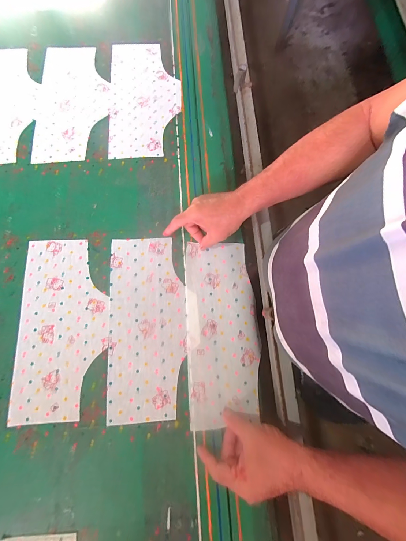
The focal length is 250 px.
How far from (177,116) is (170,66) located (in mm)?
157

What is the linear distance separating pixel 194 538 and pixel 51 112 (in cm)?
86.3

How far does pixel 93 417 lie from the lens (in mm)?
465

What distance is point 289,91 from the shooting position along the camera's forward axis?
151.9 centimetres

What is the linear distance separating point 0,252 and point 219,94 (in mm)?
603

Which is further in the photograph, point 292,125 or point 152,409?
point 292,125

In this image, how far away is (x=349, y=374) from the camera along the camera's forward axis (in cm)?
28.5

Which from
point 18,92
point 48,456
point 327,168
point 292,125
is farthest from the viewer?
point 292,125

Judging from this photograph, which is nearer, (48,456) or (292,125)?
(48,456)

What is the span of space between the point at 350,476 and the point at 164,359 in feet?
0.99

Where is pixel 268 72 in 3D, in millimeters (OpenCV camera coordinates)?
(448, -1370, 1530)

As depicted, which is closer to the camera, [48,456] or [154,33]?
[48,456]

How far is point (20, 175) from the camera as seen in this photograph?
515 mm

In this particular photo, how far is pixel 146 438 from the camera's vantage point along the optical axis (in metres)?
0.46

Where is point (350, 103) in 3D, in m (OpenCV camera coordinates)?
(1.064, -1.221, 1.652)

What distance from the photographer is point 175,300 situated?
0.49 meters

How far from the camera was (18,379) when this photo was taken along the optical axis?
1.548ft

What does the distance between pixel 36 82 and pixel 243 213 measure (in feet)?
2.03

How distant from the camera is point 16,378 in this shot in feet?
1.55

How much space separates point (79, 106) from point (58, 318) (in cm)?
48.3

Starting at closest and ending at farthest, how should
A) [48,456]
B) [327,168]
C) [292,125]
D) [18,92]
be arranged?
1. [327,168]
2. [48,456]
3. [18,92]
4. [292,125]

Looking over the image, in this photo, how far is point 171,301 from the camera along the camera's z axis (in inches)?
19.45

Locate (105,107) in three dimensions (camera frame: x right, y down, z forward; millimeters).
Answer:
(-234, -396, 539)
